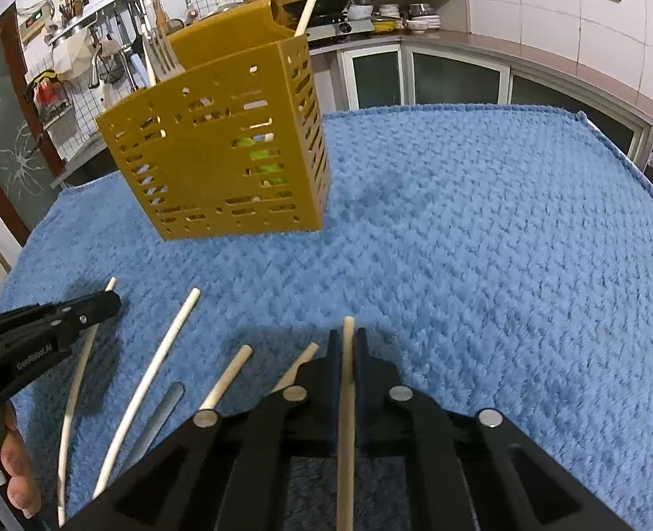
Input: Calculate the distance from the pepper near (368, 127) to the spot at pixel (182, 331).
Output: I can't tell, because I don't see any pepper.
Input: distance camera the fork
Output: 16.3 centimetres.
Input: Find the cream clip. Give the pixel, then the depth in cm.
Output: This photo doesn't show any cream clip.
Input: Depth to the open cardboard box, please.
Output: This image doesn't seem to have an open cardboard box in it.
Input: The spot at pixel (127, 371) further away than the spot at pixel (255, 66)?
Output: yes
